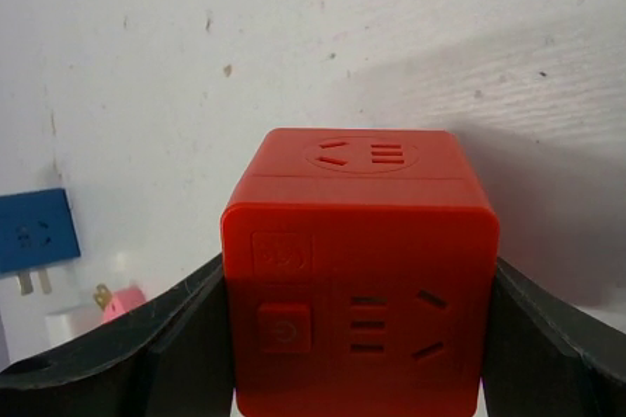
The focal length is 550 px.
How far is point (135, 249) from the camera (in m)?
0.362
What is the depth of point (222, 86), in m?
0.265
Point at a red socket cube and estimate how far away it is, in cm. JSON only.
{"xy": [354, 274], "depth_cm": 11.8}
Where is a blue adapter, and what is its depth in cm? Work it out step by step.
Pixel: (25, 239)
Opposite edges: (18, 193), (30, 291)
Apparent size = √((30 − 18)² + (291 − 193)²) = 99 px
Real size ≈ 7.9 cm
Depth = focal length × real size / apparent size = 550 × 7.9 / 99 = 43.9 cm
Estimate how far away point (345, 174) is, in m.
0.130
